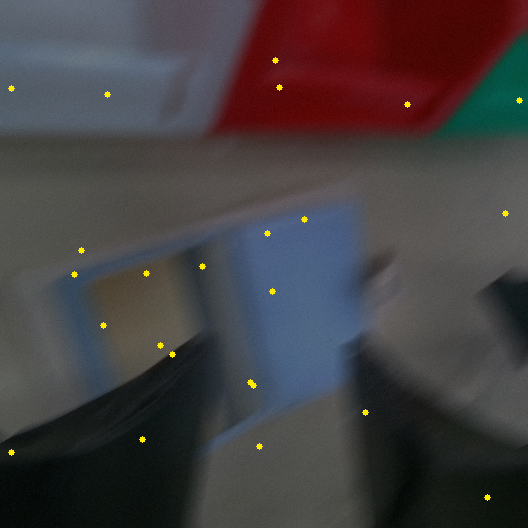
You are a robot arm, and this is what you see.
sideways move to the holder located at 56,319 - Left: 84mm.
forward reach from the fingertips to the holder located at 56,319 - 22mm.
